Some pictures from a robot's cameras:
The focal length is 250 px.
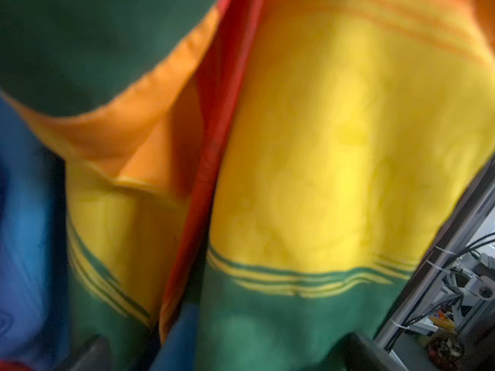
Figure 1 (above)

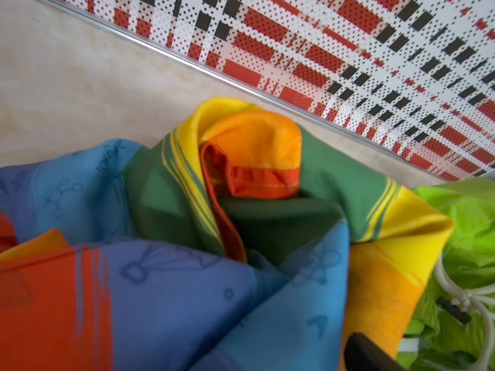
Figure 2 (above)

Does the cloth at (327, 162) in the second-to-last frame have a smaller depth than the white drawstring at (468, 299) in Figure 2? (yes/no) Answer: yes
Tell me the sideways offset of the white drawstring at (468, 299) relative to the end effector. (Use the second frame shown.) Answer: right: 20.2cm
